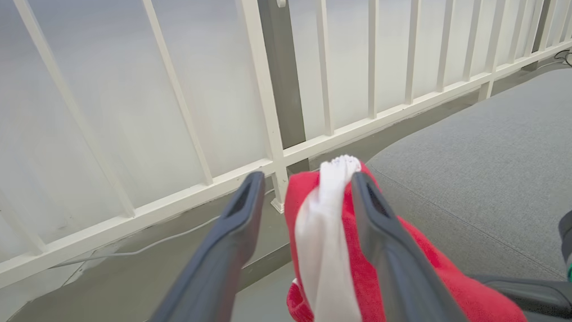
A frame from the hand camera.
> Report the depth value at point (342, 10).
98.2 centimetres
> What's the depth of point (528, 260) in this frame?
35.6 centimetres
> Estimate the distance from the camera to point (489, 222).
40.9 centimetres
> Which of point (79, 291) or point (315, 159) is the shorter distance from the camera?
point (79, 291)
> Which object lies further away from the lens, point (72, 45) or point (406, 103)?
point (406, 103)
> What distance separates point (79, 291) from point (315, 159)?
88.7 centimetres
